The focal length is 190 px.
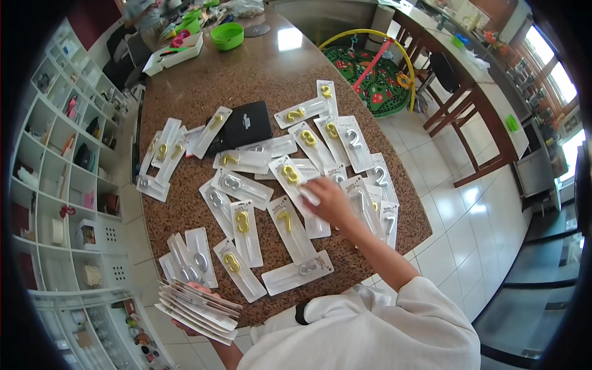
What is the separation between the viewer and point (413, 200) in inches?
18.36

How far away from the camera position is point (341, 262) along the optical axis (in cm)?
42.3

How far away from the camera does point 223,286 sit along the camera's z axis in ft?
1.306

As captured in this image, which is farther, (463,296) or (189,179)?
(463,296)

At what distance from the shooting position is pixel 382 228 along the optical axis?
43.4 cm

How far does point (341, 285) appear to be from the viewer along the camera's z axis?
408 millimetres

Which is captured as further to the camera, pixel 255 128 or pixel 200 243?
pixel 255 128

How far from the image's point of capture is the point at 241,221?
434 millimetres

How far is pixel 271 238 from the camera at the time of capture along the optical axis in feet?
1.422

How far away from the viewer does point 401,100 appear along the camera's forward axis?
4.477ft

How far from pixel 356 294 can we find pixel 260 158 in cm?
40.7

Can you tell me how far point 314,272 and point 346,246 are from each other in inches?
3.87

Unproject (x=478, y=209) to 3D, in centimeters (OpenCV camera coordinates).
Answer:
(178.1, 21.1, 126.4)

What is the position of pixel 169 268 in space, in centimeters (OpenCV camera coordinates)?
(-36.4, 22.1, 39.6)

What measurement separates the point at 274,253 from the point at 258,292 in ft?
0.346

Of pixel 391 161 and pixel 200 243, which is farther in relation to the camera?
pixel 391 161

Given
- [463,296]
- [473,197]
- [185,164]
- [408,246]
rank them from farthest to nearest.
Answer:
[473,197] > [463,296] > [185,164] > [408,246]

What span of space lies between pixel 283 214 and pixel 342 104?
1.242 feet

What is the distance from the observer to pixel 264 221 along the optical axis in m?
0.445

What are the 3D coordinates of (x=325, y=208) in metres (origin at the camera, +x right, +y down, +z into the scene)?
(0.046, 0.038, 0.359)

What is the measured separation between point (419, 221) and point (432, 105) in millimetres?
1883

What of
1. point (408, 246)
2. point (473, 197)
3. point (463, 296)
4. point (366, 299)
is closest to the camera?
point (366, 299)

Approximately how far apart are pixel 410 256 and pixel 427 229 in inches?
40.85
